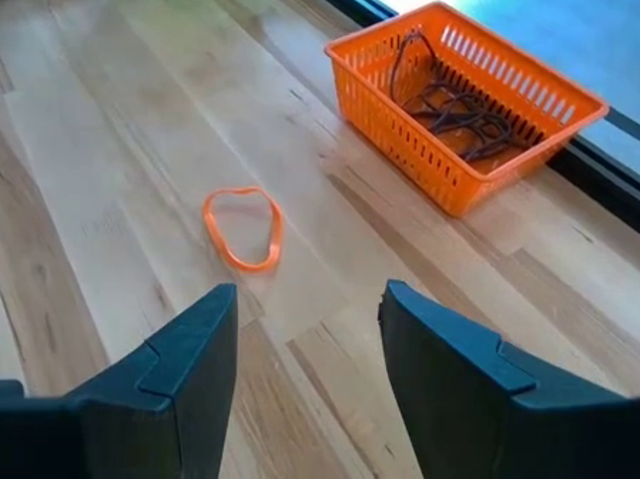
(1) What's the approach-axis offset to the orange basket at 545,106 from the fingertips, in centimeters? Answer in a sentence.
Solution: Projected onto the approach axis, the distance from the fingertips to the orange basket at 545,106 comes to 22.5 cm.
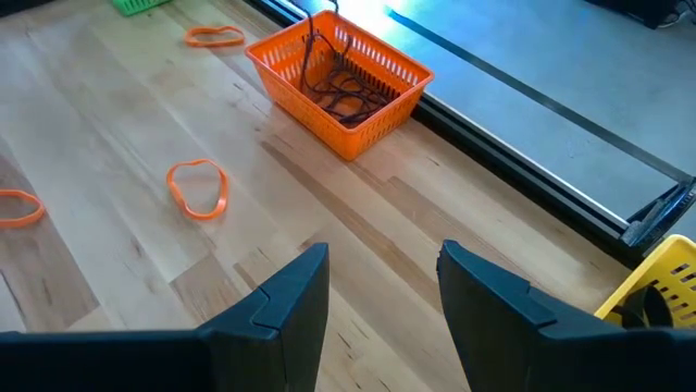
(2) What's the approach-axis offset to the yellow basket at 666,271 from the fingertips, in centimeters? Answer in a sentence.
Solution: Projected onto the approach axis, the distance from the fingertips to the yellow basket at 666,271 comes to 12.1 cm.
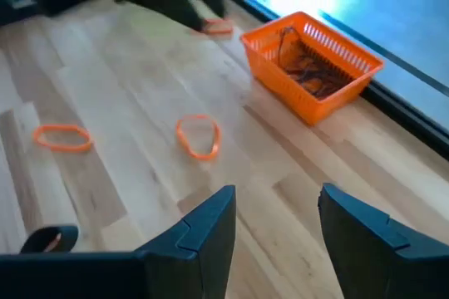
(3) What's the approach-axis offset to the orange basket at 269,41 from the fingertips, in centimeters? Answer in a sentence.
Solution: Projected onto the approach axis, the distance from the fingertips to the orange basket at 269,41 comes to 30.9 cm.
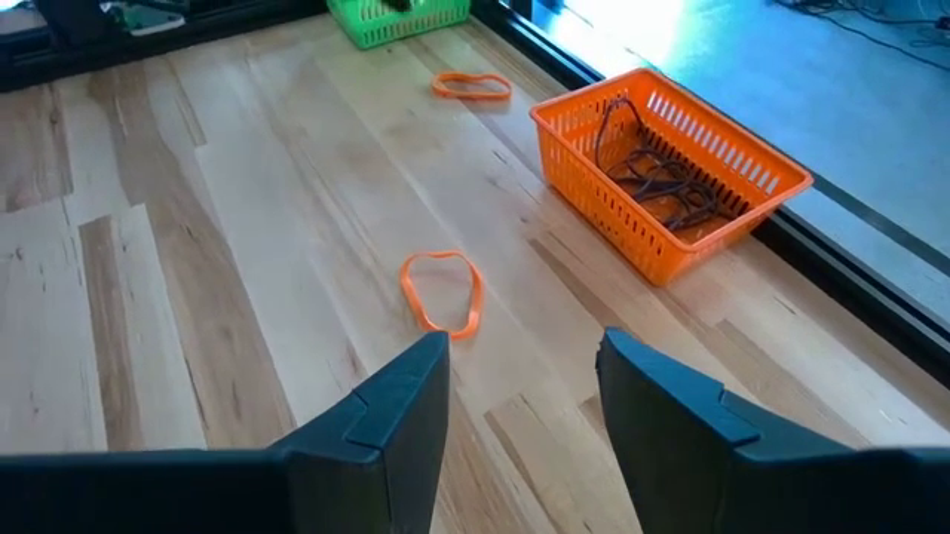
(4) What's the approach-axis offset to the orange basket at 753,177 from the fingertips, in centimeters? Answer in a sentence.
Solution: Projected onto the approach axis, the distance from the fingertips to the orange basket at 753,177 comes to 22.7 cm.
